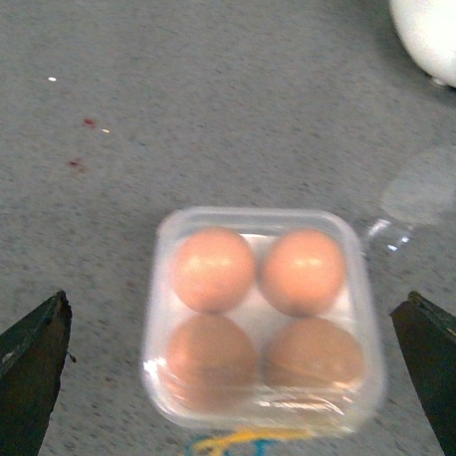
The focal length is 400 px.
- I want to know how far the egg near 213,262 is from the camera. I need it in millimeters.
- 183mm
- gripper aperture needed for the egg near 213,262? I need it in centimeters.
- 3.9cm
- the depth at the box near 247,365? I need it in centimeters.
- 16.4cm
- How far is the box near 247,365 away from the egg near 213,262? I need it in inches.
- 1.9in
